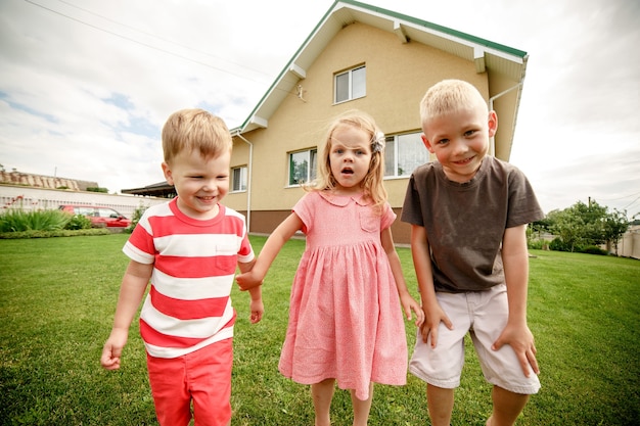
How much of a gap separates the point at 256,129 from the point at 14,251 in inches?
347

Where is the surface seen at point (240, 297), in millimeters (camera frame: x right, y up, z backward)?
(-1068, -1144, -4043)

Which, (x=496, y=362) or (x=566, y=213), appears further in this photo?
(x=566, y=213)

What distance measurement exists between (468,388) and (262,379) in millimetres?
1438

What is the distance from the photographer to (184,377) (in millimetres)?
1218

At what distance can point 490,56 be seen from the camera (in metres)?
7.14

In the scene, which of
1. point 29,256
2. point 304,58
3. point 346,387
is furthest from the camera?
point 304,58

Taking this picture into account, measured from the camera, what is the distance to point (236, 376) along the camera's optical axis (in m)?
2.16

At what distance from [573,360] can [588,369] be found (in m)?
0.14

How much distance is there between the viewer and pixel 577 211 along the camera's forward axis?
28656 mm

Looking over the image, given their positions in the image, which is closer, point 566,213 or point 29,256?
point 29,256

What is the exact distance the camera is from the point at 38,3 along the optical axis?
27.3 ft

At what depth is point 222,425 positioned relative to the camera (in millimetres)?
1234

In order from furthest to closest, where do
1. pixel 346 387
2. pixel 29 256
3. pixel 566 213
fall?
pixel 566 213 > pixel 29 256 > pixel 346 387

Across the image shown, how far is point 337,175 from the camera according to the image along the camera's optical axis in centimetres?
166

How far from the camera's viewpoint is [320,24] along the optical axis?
10344 millimetres

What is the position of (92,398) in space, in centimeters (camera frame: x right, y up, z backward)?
(-141, -115, -186)

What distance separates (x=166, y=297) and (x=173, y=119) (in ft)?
2.47

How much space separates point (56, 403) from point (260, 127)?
12231 millimetres

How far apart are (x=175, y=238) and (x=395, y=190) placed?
8311mm

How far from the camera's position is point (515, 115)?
992 centimetres

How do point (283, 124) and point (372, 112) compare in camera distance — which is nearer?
point (372, 112)

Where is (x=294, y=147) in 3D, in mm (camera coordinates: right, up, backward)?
(-983, 2568, -11773)
